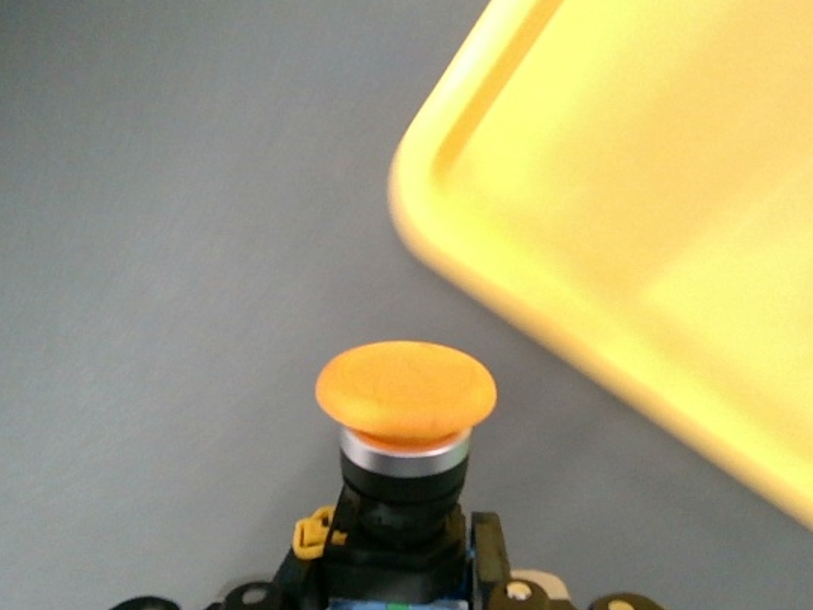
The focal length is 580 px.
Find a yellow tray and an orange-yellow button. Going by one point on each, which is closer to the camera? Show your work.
Yellow tray: at (655, 173), depth: about 26.2 cm
Orange-yellow button: at (408, 393), depth: about 12.3 cm
Depths: 12.3 < 26.2
Closer: orange-yellow button
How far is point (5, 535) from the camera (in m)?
0.336
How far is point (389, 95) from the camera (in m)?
0.251
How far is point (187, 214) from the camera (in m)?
0.270
